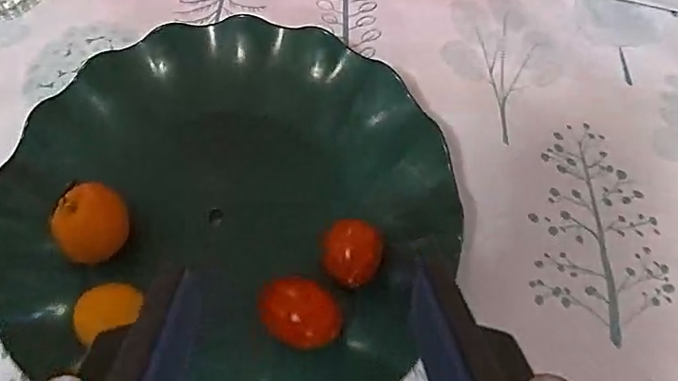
**Question:** I need the width of the red tomato at (298,312).
**Answer:** I'd put it at 3.7 centimeters.

**Question:** How far is the green plate at (240,136) from me, looking through this camera?
**Answer:** About 31.5 centimeters.

